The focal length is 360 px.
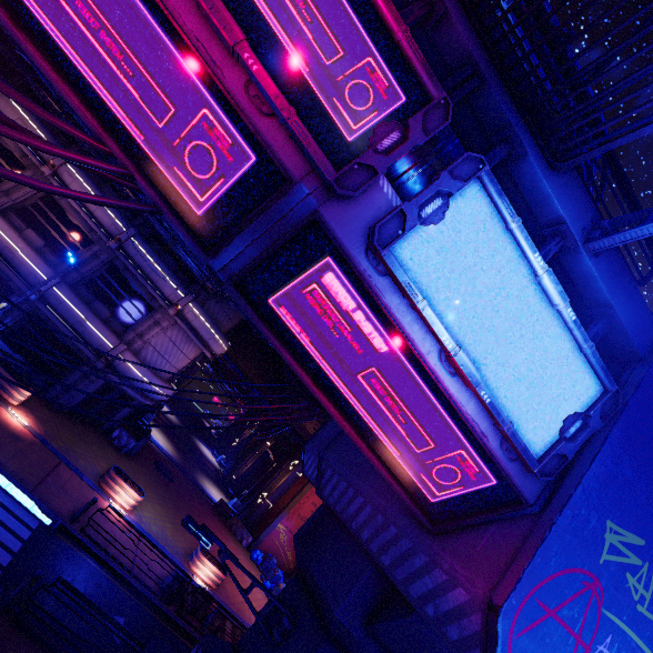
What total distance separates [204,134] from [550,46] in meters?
5.30

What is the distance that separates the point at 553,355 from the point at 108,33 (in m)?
5.98

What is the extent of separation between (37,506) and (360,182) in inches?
642

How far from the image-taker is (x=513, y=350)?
4165 millimetres

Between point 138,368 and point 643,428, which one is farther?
point 138,368

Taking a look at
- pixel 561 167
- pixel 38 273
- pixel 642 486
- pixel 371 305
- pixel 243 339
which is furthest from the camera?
pixel 243 339

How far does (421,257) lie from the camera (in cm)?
378

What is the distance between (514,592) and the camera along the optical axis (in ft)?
13.7

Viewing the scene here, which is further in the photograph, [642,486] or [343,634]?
[343,634]

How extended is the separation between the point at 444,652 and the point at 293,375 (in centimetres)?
576

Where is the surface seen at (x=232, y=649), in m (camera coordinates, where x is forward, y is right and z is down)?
(7.90, -2.02, 6.95)

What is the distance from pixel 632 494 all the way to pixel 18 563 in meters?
15.4

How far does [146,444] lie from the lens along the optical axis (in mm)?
28028

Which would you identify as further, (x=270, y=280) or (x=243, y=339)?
(x=243, y=339)

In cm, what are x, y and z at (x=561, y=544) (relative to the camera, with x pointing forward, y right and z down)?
(448, 295, 273)

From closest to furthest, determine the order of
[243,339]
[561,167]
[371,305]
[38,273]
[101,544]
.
1. [371,305]
2. [561,167]
3. [101,544]
4. [38,273]
5. [243,339]

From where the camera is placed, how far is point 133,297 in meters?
21.7

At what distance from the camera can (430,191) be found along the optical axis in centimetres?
364

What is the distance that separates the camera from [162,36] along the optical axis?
3.38m

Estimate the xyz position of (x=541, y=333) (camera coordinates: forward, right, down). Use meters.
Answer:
(4.24, 2.59, 0.08)

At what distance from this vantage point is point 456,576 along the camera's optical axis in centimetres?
479

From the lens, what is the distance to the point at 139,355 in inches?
850

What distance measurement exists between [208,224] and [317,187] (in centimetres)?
139
